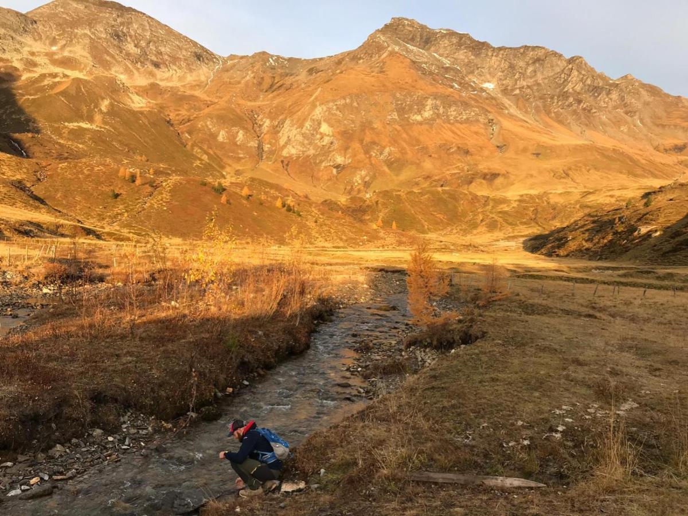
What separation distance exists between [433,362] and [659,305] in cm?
2618

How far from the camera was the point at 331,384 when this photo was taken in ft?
61.0

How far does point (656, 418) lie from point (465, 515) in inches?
306

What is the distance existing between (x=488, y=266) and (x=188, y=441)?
126 ft

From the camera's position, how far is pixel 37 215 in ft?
213

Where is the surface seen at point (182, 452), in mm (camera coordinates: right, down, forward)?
(-4871, 5836, 12055)

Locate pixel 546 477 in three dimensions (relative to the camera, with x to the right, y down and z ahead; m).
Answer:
(4.25, 4.60, 8.41)

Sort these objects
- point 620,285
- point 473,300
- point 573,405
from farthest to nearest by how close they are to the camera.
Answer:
point 620,285
point 473,300
point 573,405

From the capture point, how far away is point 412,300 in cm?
2789

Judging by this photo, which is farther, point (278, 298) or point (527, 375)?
point (278, 298)

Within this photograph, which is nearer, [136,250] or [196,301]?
[196,301]

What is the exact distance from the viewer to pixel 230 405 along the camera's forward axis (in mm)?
15508

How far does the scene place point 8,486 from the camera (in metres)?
9.59

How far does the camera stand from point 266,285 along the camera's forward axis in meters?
28.0

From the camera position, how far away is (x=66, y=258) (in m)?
39.5

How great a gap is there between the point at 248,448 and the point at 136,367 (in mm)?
7817

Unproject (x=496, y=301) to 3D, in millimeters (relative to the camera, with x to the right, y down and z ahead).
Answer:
(13460, 3813, 35312)

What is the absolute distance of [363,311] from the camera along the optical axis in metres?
36.4

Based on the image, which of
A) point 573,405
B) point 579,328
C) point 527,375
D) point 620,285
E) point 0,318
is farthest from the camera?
point 620,285

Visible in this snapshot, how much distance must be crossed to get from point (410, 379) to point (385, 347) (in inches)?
329

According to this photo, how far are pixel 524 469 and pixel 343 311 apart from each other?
27211mm

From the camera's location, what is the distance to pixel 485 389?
13.9m
